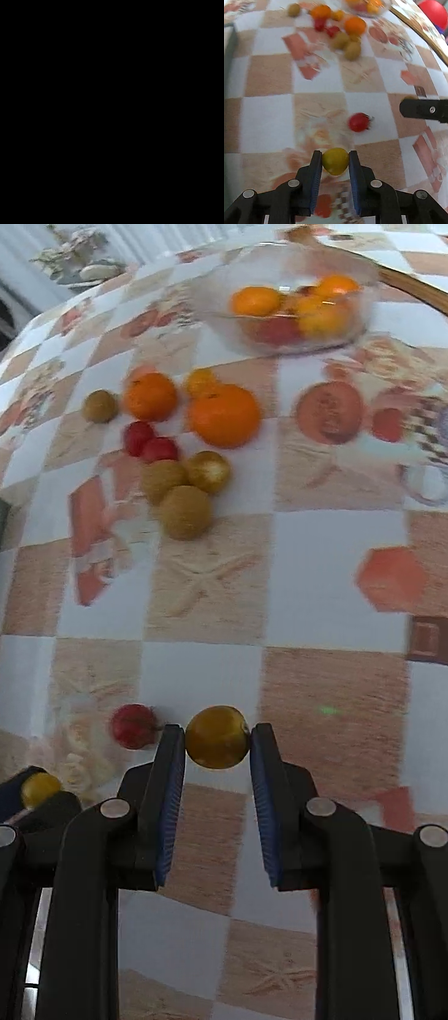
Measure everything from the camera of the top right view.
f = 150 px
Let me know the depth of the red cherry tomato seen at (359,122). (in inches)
About 6.2 in from the camera.
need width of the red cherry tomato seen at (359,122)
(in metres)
About 0.024 m.
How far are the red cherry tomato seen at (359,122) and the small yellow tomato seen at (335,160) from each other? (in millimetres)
Close to 60 mm.
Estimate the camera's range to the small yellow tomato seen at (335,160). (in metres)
Roughly 0.110 m.
